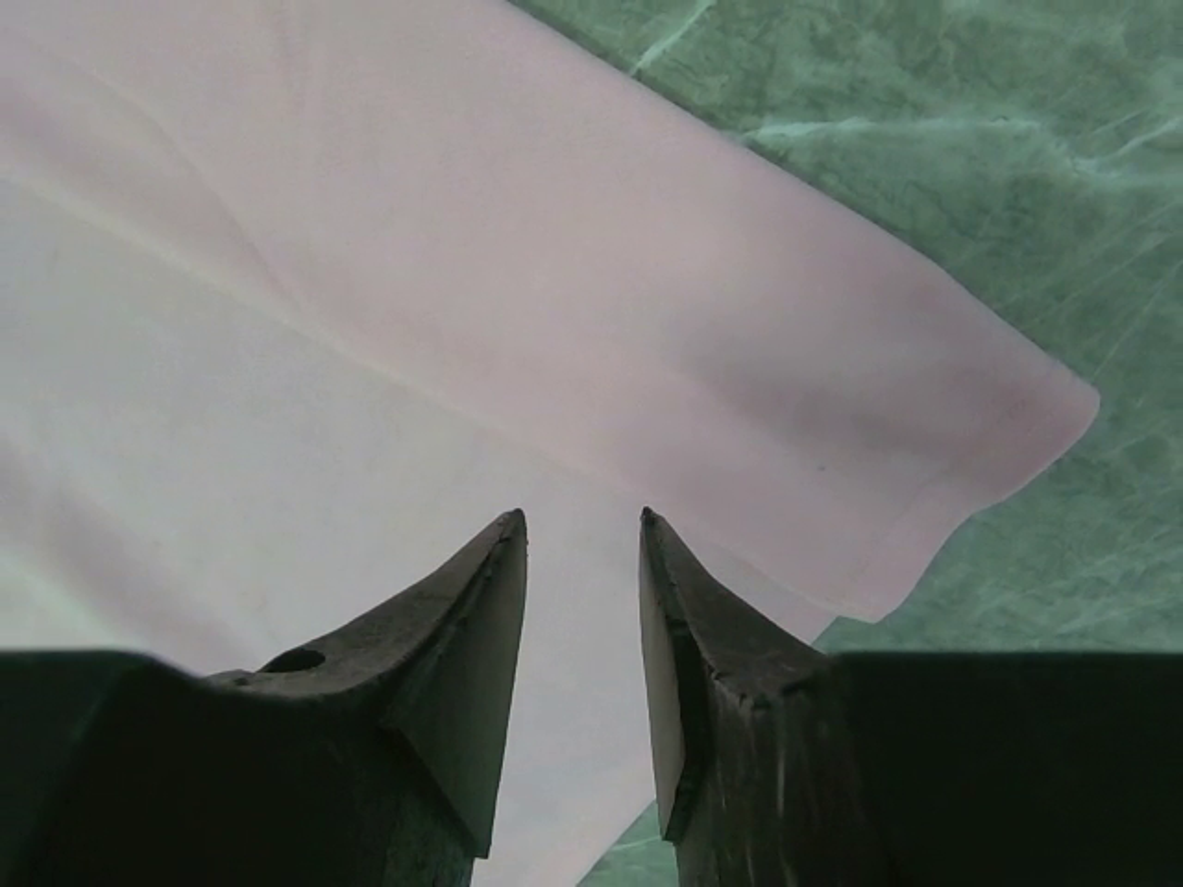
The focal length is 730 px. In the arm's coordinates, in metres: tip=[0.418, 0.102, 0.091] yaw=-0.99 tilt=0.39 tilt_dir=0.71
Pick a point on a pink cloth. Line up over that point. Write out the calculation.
Pink cloth: at (420, 183)
Where the gripper would land: (604, 380)
Gap right in the image ≈ -0.048 m
Gap up in the image ≈ 0.057 m
Image right, in the arm's axes = (cos(yaw), sin(yaw)) = (cos(-0.99), sin(-0.99)) = (0.549, -0.836)
Image up, in the arm's axes = (-sin(yaw), cos(yaw)) = (0.836, 0.549)
Move = gap right * image right + gap up * image up = -0.048 * (0.549, -0.836) + 0.057 * (0.836, 0.549) = (0.021, 0.071) m
New position = tip + move = (0.418, 0.102) + (0.021, 0.071) = (0.439, 0.173) m
Length of the move = sqrt(0.021^2 + 0.071^2) = 0.074 m
Lined up to begin with (within 0.02 m)? 0.074 >= 0.02, so no
